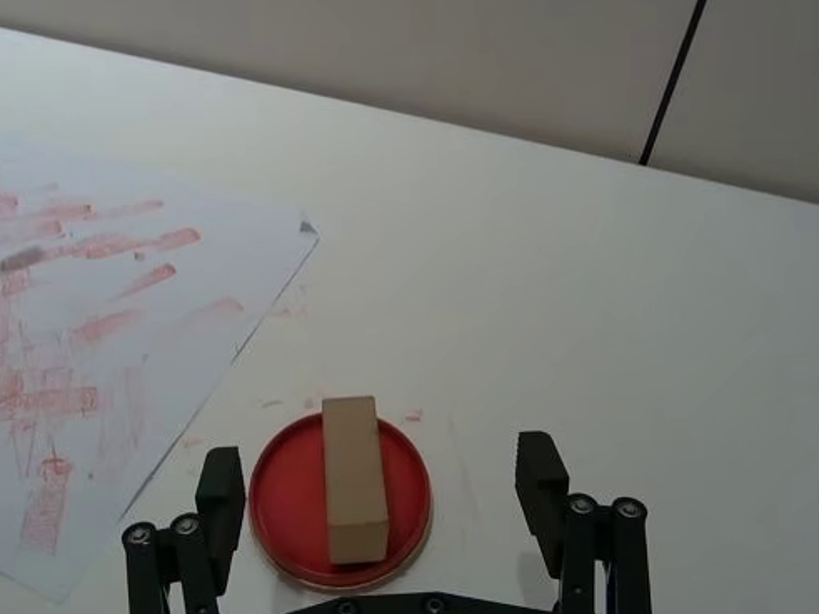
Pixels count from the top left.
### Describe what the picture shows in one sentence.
A black two-fingered gripper is positioned over a white table, with a tan rectangular block resting on a round red object between its fingers and a sheet of white paper covered in reddish smudges to the left.

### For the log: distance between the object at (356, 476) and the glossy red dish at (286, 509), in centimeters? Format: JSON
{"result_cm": 3.7}

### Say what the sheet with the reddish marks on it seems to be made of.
It seems to be made of paper.

